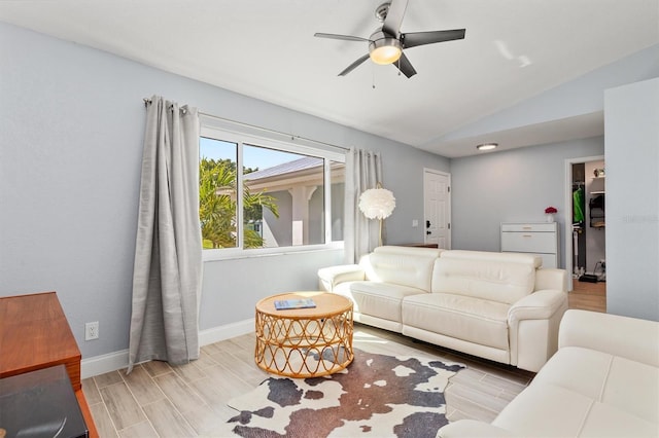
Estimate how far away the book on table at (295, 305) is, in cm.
255.7
